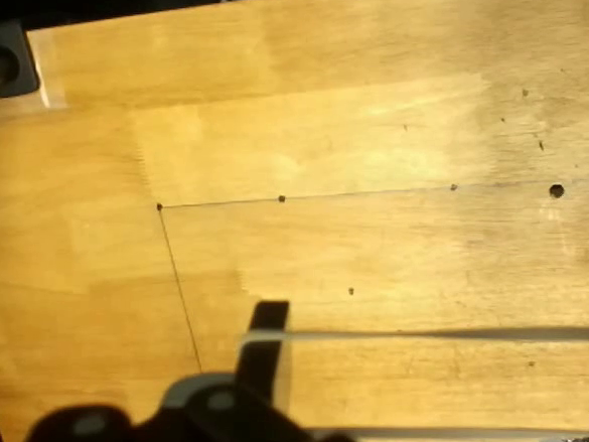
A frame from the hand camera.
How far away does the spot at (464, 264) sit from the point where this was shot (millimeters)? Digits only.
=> 527
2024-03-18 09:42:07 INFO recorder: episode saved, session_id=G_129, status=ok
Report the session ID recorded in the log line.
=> The session ID in the log is G_129.
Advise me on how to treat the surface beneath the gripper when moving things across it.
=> Lift things, don't drag them.
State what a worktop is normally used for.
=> It gives people a flat, sturdy place to work on or set things down.
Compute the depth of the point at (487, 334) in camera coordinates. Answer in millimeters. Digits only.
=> 536
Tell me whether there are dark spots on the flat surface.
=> Yes, there are.
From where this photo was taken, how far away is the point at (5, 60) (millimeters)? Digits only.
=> 577
